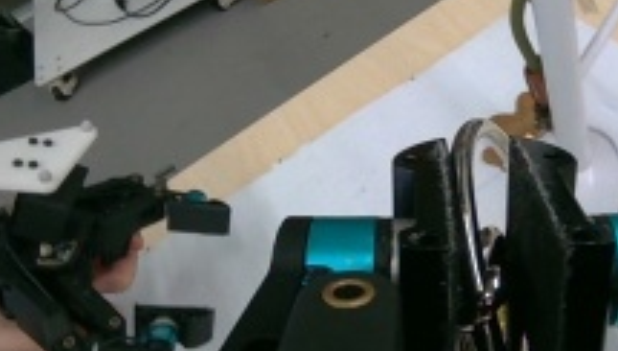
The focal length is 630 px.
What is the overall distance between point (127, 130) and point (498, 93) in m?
1.475

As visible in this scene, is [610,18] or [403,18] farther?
[403,18]

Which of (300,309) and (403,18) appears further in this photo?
(403,18)

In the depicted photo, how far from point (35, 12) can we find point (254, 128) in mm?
1945

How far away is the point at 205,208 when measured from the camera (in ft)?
1.401

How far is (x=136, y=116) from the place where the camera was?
71.63 inches

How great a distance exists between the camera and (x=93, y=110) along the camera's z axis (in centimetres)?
192.3

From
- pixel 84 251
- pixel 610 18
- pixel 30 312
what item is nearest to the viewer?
pixel 610 18

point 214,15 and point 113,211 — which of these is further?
point 214,15

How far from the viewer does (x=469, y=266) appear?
0.090 m

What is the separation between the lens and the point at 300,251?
85mm

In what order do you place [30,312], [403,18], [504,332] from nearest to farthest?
[504,332]
[30,312]
[403,18]

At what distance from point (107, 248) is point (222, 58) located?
1.491m

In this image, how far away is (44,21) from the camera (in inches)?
86.42

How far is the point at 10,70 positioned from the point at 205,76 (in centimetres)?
72.1

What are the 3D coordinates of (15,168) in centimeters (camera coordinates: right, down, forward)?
(-14.5, -0.4, 34.3)

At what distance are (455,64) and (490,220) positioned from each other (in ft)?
0.518

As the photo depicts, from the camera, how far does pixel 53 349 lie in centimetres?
33.2

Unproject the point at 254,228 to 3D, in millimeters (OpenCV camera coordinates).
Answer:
(-39, 40, 485)

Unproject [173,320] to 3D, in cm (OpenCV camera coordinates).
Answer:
(-7.0, 7.7, 34.8)

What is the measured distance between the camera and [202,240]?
0.502 meters

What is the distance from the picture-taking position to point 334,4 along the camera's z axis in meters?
1.787

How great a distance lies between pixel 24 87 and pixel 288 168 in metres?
1.898
